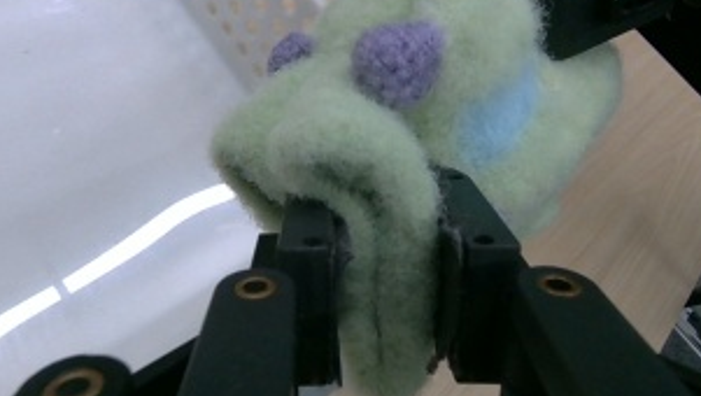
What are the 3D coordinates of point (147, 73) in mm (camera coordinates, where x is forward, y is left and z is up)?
(257, 106, 65)

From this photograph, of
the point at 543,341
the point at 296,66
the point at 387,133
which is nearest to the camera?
the point at 543,341

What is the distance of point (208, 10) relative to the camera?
0.266 m

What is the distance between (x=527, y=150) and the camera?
0.105 metres

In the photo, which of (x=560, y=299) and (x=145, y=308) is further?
(x=145, y=308)

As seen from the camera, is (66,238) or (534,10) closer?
(534,10)

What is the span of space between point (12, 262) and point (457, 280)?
0.191 meters

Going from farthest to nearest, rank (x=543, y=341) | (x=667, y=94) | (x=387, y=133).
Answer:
(x=667, y=94), (x=387, y=133), (x=543, y=341)

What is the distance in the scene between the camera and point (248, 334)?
0.061 m

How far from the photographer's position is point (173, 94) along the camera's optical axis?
0.258m

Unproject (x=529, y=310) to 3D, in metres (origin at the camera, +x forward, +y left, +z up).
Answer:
(0.065, -0.022, -0.014)

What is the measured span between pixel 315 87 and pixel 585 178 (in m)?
0.322

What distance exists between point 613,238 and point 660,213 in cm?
6.3

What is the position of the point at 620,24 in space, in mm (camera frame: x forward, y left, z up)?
(119, -64, 41)

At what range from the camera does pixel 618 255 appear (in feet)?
1.124

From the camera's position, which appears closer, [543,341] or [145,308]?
[543,341]

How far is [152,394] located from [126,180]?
18.5 cm

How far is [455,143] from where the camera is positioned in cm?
9.8

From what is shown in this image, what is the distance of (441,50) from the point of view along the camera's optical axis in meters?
0.089

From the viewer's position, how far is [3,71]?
0.226m

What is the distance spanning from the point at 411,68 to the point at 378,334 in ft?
0.156

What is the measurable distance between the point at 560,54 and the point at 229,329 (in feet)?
0.316

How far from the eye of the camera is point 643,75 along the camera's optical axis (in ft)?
1.507
